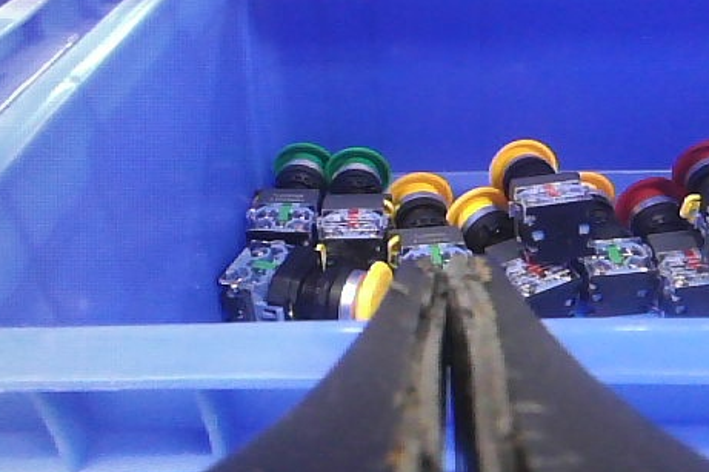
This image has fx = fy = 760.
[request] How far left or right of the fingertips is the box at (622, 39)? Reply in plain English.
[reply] The side-to-side move that centers the gripper on the box at (622, 39) is 11 cm to the right.
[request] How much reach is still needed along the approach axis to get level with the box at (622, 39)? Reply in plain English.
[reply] Projected onto the approach axis, the distance from the fingertips to the box at (622, 39) comes to 33 cm.
